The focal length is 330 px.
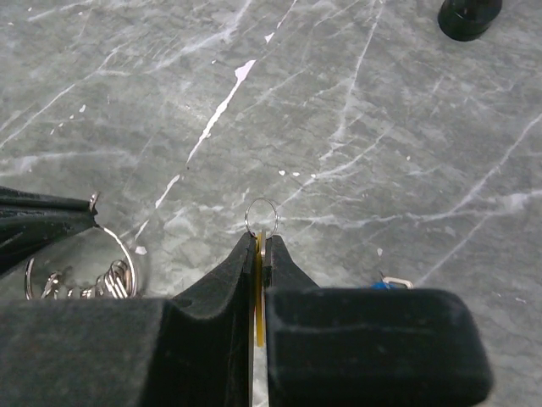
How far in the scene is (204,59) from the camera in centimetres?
27.5

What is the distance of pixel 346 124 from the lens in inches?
10.27

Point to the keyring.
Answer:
(106,267)

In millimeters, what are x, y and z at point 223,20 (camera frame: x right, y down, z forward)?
(-46, -153, 281)

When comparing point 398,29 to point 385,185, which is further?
point 398,29

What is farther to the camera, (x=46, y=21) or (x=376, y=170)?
(x=46, y=21)

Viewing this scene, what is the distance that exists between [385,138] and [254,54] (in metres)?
0.127

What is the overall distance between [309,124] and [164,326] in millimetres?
242

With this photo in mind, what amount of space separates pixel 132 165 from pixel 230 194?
82mm

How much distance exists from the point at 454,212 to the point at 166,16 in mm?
284

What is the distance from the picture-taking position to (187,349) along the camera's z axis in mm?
41

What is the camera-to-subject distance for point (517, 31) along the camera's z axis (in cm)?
26.9

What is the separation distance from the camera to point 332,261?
24.3 centimetres

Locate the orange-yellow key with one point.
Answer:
[259, 305]

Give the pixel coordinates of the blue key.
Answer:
(383, 284)

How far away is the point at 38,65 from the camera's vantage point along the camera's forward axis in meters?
0.280

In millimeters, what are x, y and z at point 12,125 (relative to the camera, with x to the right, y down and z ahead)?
(-218, -62, 271)

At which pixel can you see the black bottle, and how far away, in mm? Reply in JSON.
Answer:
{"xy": [468, 15], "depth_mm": 251}

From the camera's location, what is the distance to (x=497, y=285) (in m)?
0.236

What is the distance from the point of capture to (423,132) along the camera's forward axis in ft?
0.845

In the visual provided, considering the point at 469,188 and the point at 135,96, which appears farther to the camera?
the point at 135,96
